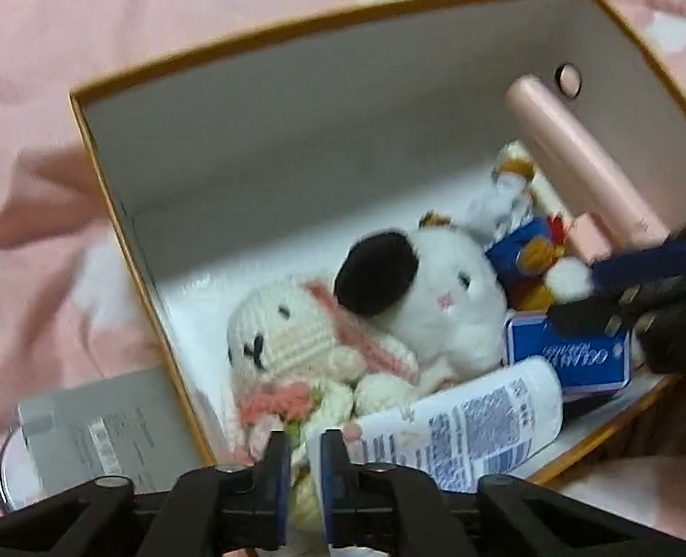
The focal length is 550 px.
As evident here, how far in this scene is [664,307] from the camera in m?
0.158

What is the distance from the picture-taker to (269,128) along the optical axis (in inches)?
11.47

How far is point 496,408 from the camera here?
209mm

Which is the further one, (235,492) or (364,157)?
(364,157)

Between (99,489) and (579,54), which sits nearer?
(99,489)

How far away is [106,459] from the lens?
0.226 meters

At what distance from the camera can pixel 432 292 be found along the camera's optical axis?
232 mm

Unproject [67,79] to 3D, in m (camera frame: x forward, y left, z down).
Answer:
(0.297, 0.170, -0.128)

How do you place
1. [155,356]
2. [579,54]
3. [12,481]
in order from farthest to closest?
[579,54]
[155,356]
[12,481]

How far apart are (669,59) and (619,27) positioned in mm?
136

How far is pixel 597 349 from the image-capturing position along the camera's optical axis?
0.227m

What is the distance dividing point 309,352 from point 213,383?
7.1cm

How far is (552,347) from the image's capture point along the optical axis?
0.765ft

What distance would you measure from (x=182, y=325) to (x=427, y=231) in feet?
0.448

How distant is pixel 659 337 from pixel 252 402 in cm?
15.5

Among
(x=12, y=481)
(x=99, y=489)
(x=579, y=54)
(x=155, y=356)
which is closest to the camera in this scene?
(x=99, y=489)

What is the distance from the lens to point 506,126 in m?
0.363

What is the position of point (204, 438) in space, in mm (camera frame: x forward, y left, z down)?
(166, 44, 51)

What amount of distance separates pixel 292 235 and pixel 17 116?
0.190 meters

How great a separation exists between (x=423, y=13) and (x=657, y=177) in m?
0.175

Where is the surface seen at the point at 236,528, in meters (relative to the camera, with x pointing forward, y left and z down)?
(0.091, 0.019, 0.045)

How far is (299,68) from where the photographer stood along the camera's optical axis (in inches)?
9.98

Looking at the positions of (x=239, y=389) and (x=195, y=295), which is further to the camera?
(x=195, y=295)
